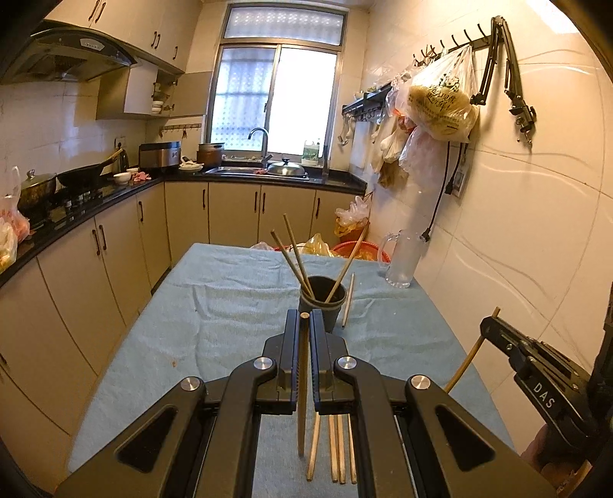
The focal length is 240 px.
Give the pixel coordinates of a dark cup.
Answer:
[321,303]

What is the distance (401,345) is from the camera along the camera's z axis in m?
0.434

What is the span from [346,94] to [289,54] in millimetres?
676

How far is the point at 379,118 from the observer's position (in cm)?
124.9

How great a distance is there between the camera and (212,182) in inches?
57.32

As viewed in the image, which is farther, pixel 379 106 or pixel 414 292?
pixel 379 106

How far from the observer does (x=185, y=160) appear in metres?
1.718

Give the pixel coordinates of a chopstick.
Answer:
[303,383]

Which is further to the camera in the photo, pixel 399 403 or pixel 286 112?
pixel 286 112

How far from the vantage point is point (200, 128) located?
1.721 metres

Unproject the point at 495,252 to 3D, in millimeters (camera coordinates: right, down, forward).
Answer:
(511, -8, 478)

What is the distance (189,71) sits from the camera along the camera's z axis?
4.734ft

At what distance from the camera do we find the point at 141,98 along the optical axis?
1081 millimetres

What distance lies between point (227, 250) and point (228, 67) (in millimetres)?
2026

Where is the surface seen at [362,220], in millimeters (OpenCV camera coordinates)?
(355, -212, 1413)

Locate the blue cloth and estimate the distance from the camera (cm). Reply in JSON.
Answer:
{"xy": [230, 314], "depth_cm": 45.1}

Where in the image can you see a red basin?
(360, 251)

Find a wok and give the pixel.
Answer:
[82,174]

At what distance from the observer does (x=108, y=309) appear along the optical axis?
881 millimetres

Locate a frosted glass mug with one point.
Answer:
(402, 257)

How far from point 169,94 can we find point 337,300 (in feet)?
7.462

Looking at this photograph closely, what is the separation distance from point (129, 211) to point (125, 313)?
23.11 inches

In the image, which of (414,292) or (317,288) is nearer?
(317,288)
